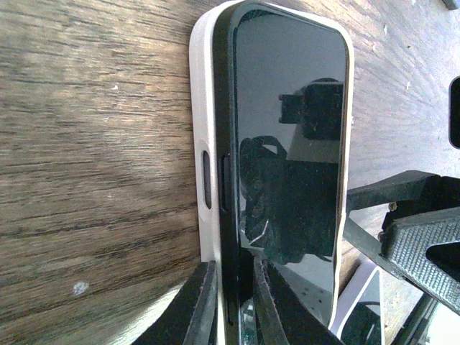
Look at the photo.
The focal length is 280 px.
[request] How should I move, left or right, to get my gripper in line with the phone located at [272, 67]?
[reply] right
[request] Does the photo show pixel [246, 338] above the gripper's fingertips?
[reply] no
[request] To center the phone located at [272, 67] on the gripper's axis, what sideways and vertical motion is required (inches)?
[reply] 0.5 in right / 2.6 in up
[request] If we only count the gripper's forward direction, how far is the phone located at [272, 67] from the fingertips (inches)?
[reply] 0.9 in
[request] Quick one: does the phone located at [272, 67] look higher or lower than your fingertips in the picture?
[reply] higher
